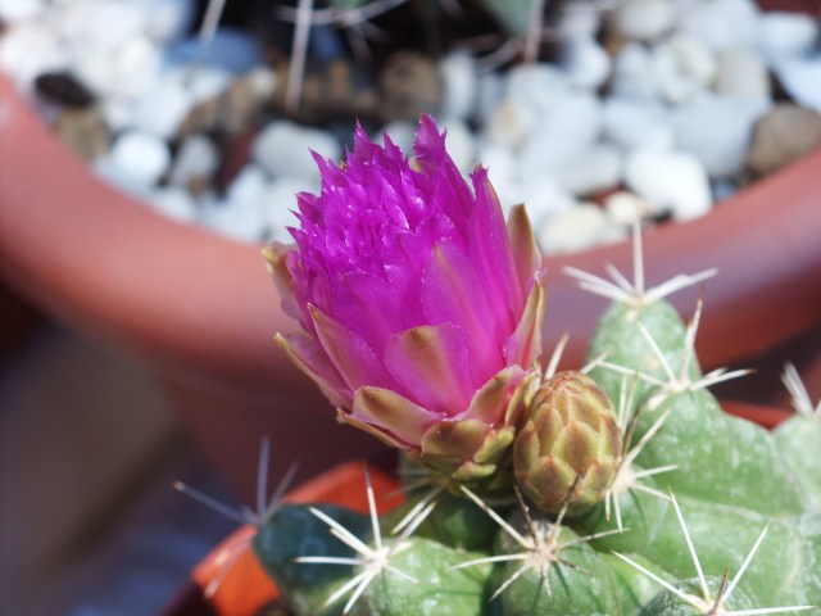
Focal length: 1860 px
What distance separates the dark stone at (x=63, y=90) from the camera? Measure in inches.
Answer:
roughly 17 in
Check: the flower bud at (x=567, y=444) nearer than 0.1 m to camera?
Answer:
no
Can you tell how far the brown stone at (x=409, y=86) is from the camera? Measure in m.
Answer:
roughly 0.41 m
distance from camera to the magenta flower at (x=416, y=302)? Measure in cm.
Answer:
roughly 23 cm
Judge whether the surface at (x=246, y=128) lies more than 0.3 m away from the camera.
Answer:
yes
